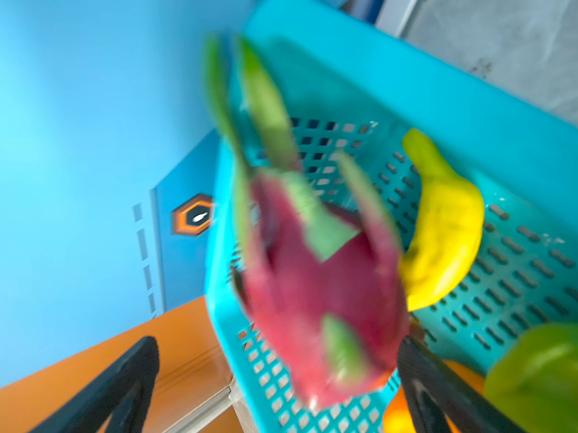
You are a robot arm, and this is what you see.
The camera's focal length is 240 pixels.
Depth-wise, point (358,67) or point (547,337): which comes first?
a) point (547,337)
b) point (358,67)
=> b
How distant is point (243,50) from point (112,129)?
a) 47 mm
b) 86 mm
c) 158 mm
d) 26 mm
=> b
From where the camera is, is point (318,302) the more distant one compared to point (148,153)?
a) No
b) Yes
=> a
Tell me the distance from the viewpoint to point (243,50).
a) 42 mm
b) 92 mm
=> b
